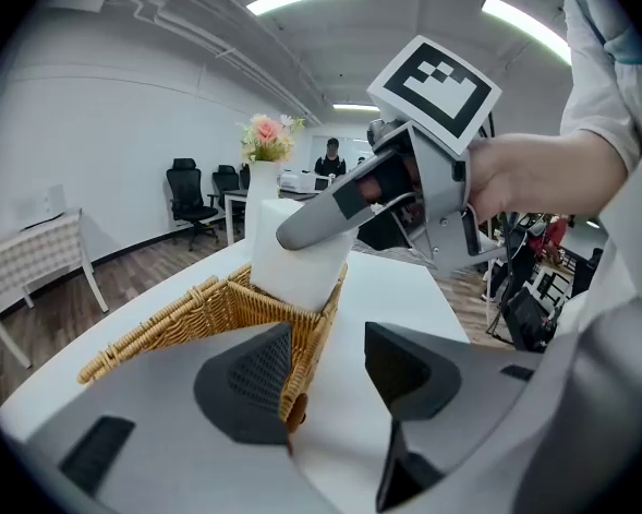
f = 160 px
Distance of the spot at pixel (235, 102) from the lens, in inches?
About 79.5 inches.
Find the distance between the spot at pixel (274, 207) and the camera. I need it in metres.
Somewhere near 0.142 metres.
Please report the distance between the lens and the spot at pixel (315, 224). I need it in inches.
Looks like 4.7 inches.
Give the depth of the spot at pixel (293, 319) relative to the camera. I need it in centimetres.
Roughly 16.3 centimetres.
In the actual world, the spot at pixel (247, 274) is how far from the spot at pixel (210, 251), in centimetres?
Just about 205.3 centimetres.
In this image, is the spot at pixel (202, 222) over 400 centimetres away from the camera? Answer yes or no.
no
